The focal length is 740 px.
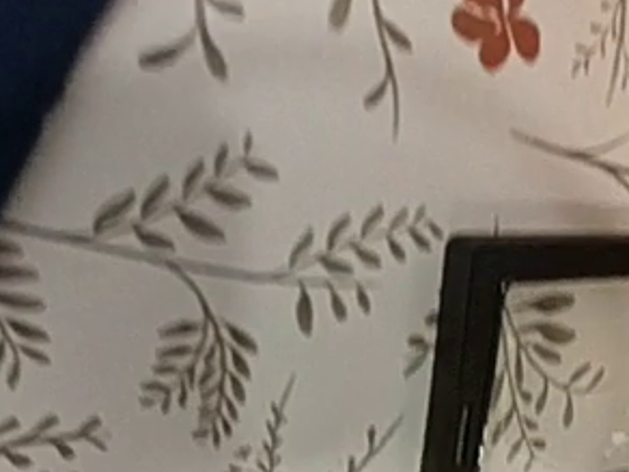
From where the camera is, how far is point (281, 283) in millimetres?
116

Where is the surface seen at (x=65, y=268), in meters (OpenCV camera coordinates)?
(-0.036, 0.004, 0.103)

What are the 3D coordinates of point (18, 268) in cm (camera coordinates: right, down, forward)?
(-4.2, 0.4, 10.0)

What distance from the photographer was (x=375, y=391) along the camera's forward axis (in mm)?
126

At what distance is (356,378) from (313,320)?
0.014 m

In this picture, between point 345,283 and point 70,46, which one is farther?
point 345,283

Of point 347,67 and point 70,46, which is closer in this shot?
point 70,46

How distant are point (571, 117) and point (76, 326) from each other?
0.310 feet

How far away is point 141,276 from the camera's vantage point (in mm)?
107

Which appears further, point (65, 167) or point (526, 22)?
point (526, 22)

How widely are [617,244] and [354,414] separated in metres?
0.058

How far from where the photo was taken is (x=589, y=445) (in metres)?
0.150

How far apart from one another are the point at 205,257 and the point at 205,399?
0.023m

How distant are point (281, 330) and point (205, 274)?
0.016 m

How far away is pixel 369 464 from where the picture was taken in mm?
129

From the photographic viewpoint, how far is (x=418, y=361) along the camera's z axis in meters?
0.129

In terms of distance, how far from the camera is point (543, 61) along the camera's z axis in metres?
0.127

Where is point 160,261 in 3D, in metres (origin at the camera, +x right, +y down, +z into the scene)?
(-0.023, 0.004, 0.108)

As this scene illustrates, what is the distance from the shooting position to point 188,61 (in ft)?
0.341

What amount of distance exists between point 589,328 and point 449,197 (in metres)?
0.045

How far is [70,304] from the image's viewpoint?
104 mm
